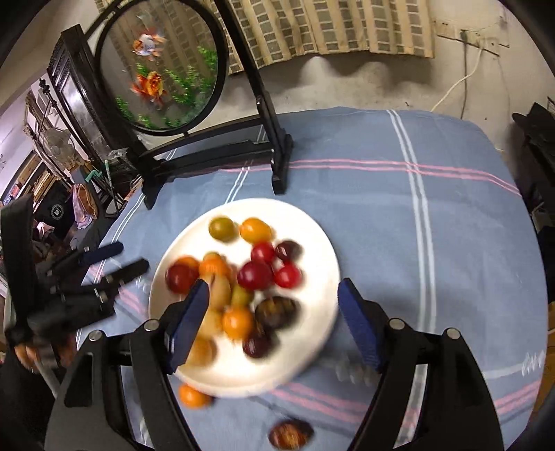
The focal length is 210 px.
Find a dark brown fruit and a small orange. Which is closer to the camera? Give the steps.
Dark brown fruit: pixel (276, 312), depth ≈ 20.1 cm
Small orange: pixel (195, 400), depth ≈ 16.4 cm
Comparison: 16.4 < 20.1
Closer to the camera: small orange
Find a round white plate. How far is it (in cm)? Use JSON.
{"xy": [234, 375], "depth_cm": 18.9}
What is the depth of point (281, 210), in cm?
28.1
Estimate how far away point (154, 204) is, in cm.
45.9
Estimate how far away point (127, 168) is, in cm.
127.3
